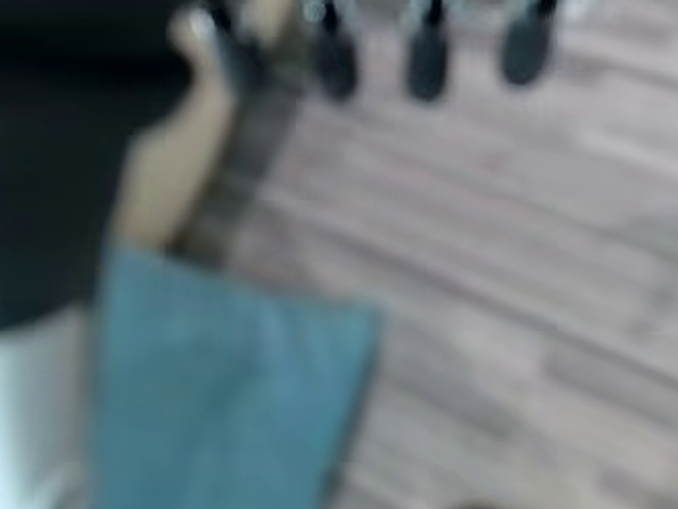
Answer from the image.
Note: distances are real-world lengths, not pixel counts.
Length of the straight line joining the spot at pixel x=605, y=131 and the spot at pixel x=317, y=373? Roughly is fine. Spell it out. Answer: three hundred eighty-six millimetres
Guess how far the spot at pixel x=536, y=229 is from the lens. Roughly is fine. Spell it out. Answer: six hundred forty-nine millimetres
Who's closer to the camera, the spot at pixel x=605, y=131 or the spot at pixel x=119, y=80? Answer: the spot at pixel x=119, y=80
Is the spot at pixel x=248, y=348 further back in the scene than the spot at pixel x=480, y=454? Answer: nope
